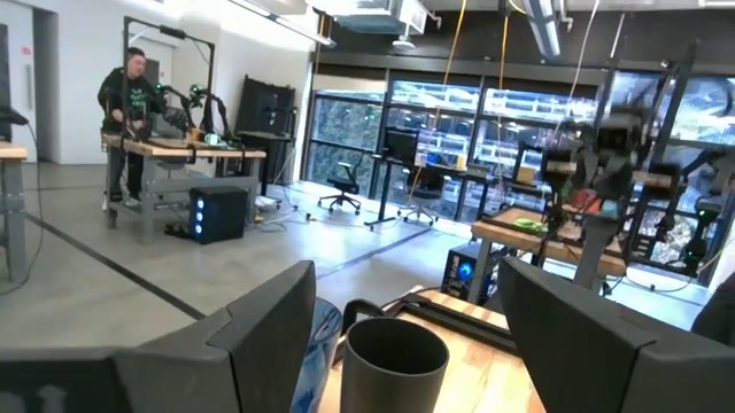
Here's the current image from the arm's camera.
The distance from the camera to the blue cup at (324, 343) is 298 mm.
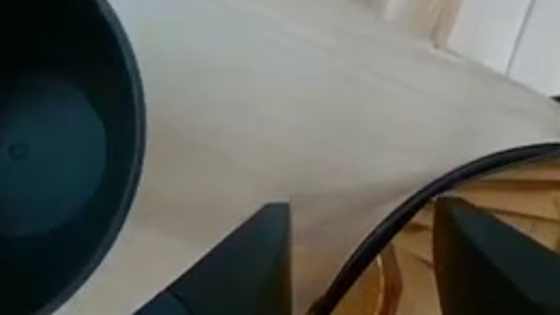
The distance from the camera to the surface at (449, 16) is 440 mm.
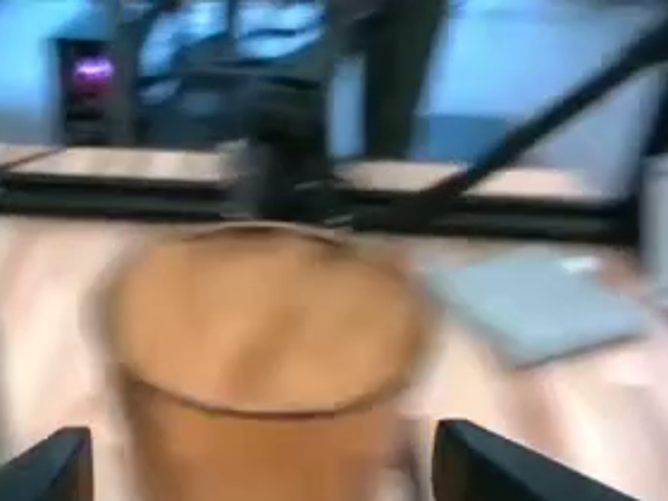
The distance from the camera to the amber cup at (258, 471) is 218 mm.
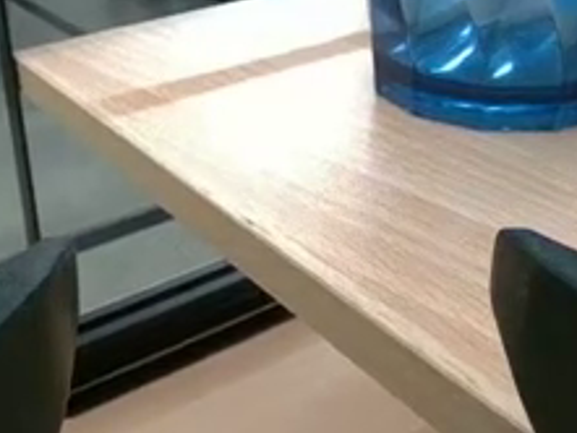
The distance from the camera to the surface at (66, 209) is 2118 mm.
